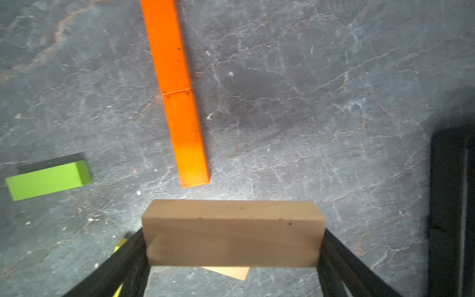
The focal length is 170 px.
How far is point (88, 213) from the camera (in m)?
0.19
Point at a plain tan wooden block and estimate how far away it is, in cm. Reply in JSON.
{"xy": [195, 232], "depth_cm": 8.2}
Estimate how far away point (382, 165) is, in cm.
19.2
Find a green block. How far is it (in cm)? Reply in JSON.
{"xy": [70, 175], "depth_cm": 17.4}
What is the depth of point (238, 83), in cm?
18.0
